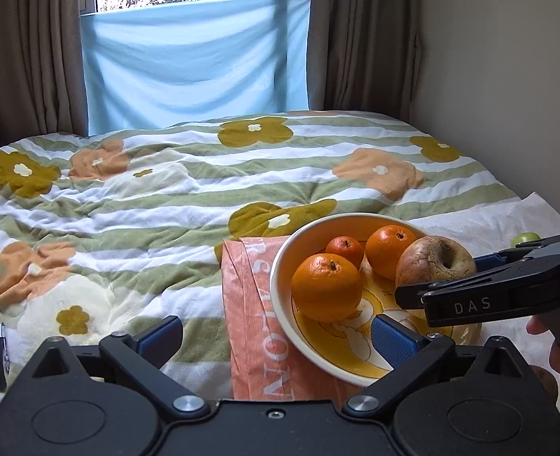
more distant: the spot at x=151, y=30 or the spot at x=207, y=193:
The spot at x=151, y=30
the spot at x=360, y=68 depth from viewpoint:
131.8cm
farther of the spot at x=268, y=51 and the spot at x=204, y=175:
The spot at x=268, y=51
the spot at x=483, y=160 distance from lens:
102.9cm
the spot at x=360, y=68 ↔ the spot at x=483, y=160 distance:
74.8cm
